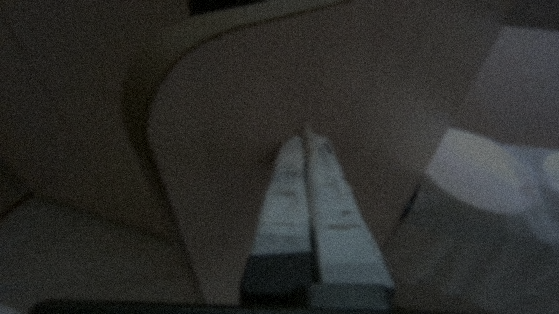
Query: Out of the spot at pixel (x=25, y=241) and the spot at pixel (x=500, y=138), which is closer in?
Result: the spot at pixel (x=500, y=138)
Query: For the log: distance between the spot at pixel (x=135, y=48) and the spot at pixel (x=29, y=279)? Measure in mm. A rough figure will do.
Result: 886 millimeters
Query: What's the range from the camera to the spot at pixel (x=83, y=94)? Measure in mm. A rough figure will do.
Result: 602 millimeters
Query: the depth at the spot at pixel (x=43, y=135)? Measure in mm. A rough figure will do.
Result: 768 millimeters
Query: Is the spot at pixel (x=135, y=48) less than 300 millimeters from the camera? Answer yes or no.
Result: no
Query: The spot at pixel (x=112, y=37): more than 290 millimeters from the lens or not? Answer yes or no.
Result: yes
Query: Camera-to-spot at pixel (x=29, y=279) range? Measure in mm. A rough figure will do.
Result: 875 millimeters
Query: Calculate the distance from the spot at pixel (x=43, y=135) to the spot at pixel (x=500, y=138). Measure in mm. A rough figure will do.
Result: 1263 millimeters
